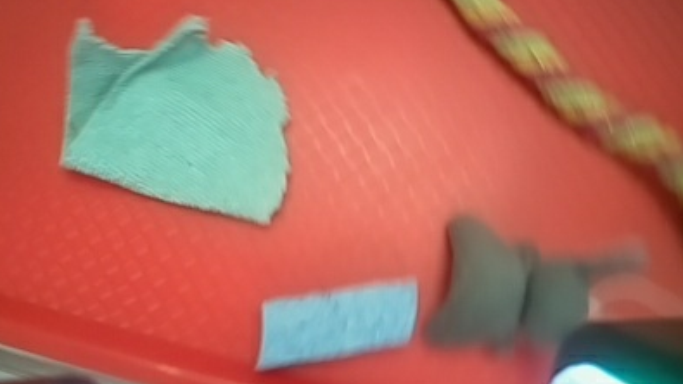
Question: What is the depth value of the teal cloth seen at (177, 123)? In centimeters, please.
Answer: 25 cm

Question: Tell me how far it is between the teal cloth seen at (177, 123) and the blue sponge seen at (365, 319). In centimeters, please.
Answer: 12 cm

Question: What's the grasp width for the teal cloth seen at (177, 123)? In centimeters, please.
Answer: 10 cm

